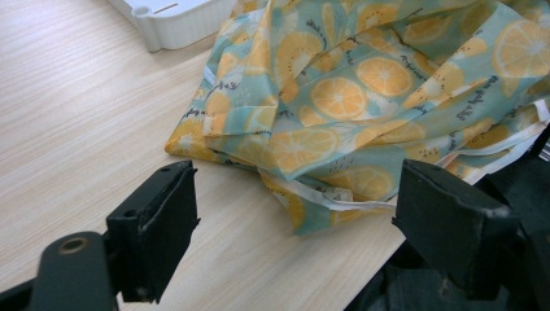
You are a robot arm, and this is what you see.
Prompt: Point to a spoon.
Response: Spoon not visible

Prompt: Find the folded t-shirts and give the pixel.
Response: Not in view

Prompt: Where in the image do you see the bag, and how far from the camera (in centimetres)?
Response: (363, 97), 23.7 cm

